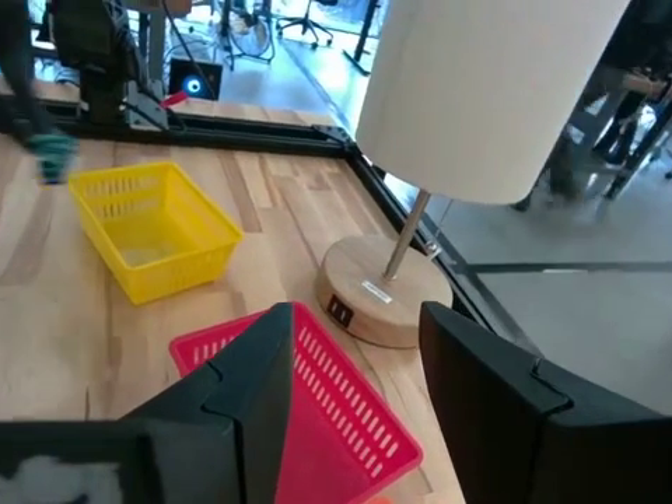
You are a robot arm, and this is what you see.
**Question:** What's the camera's distance to the surface at 368,193? Roughly is fine. Write numbers in words.
**Answer:** Six hundred seventy-seven millimetres.

**Question:** What's the camera depth reading for the surface at 611,24? Roughly is fine. Write numbers in words.
**Answer:** Two hundred ninety-one millimetres.

**Question:** What distance separates the surface at 238,53 from the camera? Roughly is fine. Write numbers in words.
**Answer:** Three thousand seven hundred six millimetres.

**Question:** Say which is nearer to the lens: the surface at 552,305 or the surface at 9,67.
**Answer:** The surface at 9,67.

**Question:** If I'm looking through this camera, how far away is the surface at 478,275? Roughly is fine. Write numbers in words.
**Answer:** Two thousand two hundred twenty millimetres.

**Question:** Work out how far the surface at 44,275 is from the camera's viewpoint. Roughly is fine. Write numbers in words.
**Answer:** Three hundred ninety-five millimetres.

